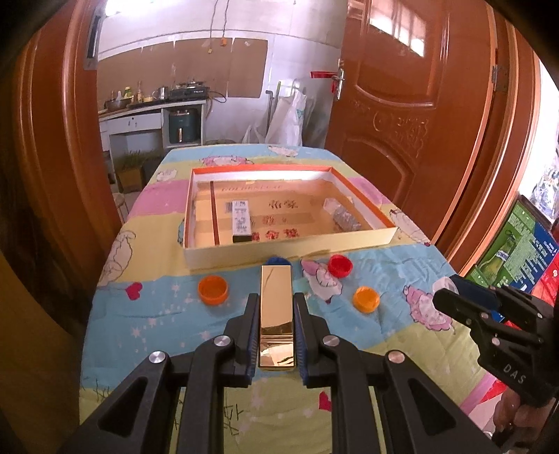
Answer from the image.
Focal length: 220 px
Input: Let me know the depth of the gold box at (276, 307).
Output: Around 11.1 cm
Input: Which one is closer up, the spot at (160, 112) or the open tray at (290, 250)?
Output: The open tray at (290, 250)
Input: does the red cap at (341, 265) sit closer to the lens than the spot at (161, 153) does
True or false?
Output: True
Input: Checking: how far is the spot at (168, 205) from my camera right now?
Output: Around 32.0 cm
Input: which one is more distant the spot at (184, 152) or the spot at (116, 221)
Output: The spot at (184, 152)
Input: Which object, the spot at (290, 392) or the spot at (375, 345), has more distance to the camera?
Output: The spot at (375, 345)
